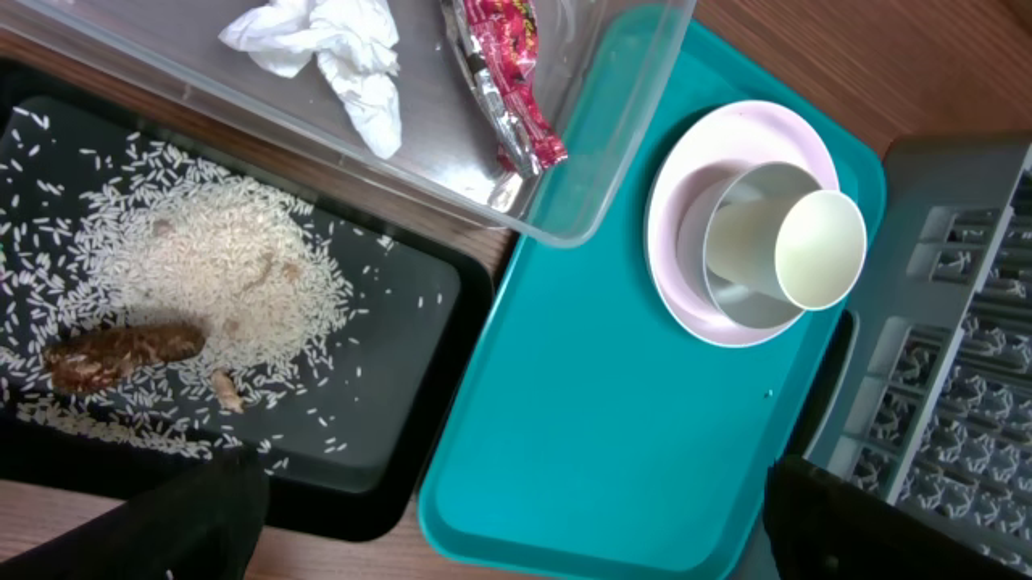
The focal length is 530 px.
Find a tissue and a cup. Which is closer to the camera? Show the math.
Tissue: at (342, 31), depth ≈ 24.6 cm
Cup: at (786, 236), depth ≈ 31.7 cm
Compare the depths: 24.6 < 31.7
Answer: tissue
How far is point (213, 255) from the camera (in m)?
0.293
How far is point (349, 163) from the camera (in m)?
0.311
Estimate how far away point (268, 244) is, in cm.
30.2
